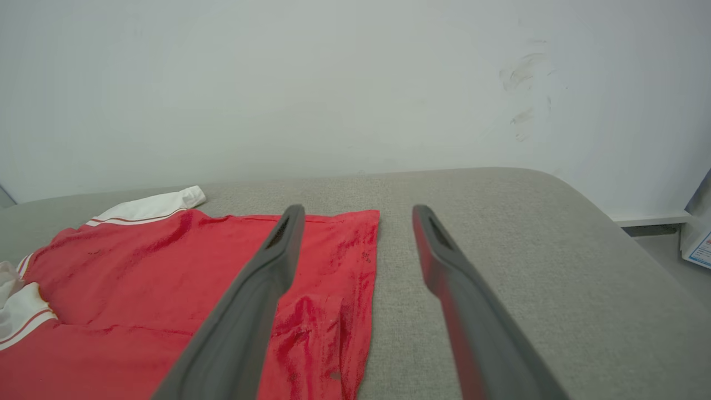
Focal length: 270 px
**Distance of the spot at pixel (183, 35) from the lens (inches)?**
19.7in

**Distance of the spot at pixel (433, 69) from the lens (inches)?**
20.5in

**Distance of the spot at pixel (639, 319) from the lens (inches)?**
8.3in

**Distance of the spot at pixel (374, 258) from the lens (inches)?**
11.0in

